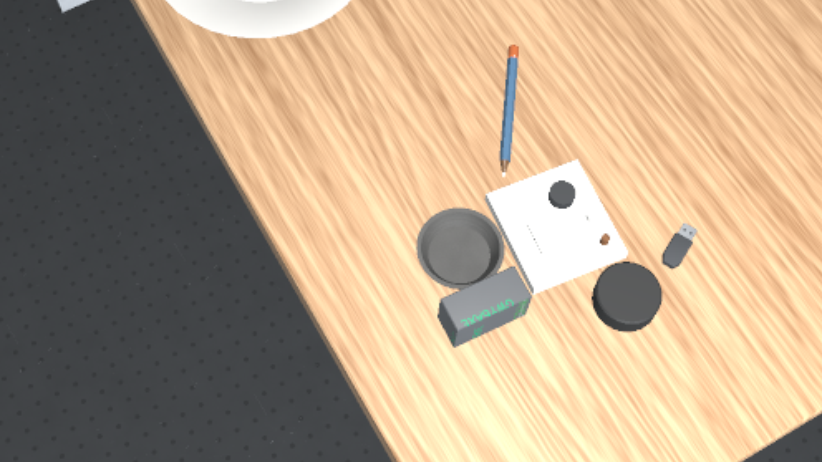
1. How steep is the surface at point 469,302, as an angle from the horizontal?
0 deg.
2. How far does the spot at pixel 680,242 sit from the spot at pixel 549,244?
10.3 cm.
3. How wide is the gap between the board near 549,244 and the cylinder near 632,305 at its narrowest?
0.7 cm.
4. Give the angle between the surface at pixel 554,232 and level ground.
0 deg.
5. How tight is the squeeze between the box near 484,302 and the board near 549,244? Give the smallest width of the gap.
1.3 cm.
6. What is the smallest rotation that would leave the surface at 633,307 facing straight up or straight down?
0 deg.
